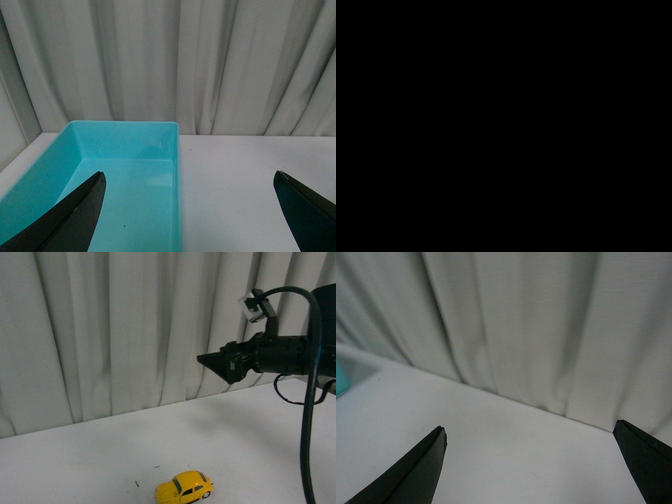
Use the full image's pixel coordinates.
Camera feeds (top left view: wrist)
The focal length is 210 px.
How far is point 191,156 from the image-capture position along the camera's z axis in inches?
20.51

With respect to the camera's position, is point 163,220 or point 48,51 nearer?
point 163,220

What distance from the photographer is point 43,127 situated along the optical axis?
1.962ft

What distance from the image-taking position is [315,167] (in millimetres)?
492

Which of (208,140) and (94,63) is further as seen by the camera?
(208,140)

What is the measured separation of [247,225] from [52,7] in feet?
1.84

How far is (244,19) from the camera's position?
418mm

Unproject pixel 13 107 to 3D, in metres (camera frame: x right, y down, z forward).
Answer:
(-0.370, -0.052, 0.497)

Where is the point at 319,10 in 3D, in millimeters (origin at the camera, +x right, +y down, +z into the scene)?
(308, -241, 423)

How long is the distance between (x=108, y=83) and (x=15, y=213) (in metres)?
0.33

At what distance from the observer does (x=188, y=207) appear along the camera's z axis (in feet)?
1.28

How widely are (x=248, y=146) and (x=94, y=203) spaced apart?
531 mm

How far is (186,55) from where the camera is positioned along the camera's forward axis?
18.03 inches

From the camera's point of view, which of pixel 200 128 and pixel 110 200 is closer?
pixel 110 200

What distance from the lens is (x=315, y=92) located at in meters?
0.51

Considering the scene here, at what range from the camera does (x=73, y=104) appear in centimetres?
55.0

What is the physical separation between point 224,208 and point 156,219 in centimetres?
12.9
